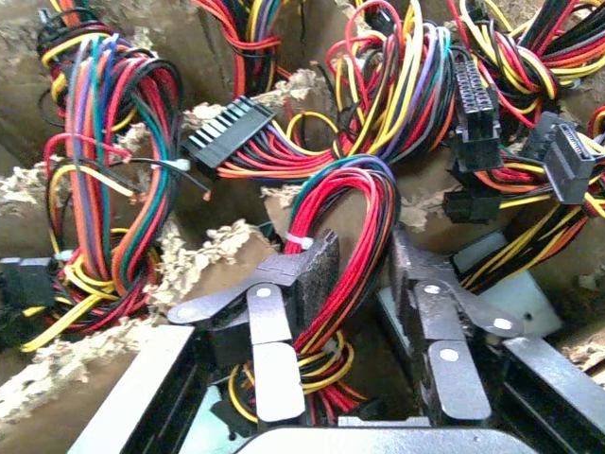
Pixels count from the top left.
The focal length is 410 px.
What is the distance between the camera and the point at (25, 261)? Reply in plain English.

Estimated at 18 cm.

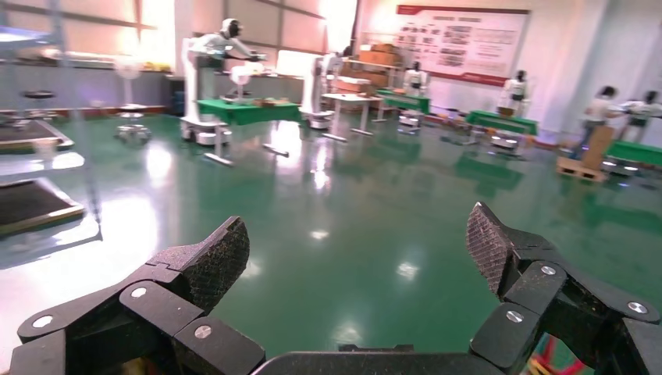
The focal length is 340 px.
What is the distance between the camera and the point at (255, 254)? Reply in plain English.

Estimated at 234 cm.

